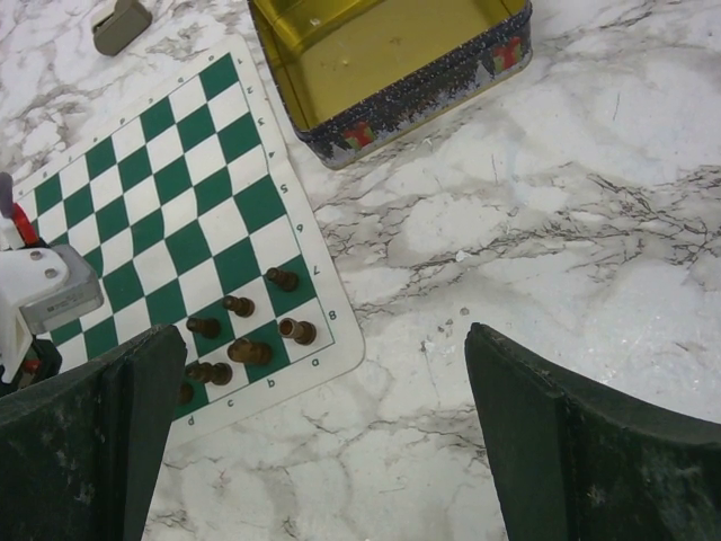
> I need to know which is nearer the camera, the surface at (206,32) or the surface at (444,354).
the surface at (444,354)
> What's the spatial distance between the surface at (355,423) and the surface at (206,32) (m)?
0.39 metres
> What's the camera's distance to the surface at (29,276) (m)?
0.25 metres
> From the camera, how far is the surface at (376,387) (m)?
0.33 metres
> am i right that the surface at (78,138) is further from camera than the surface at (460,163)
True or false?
true
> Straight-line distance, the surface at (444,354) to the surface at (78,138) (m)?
0.44 metres
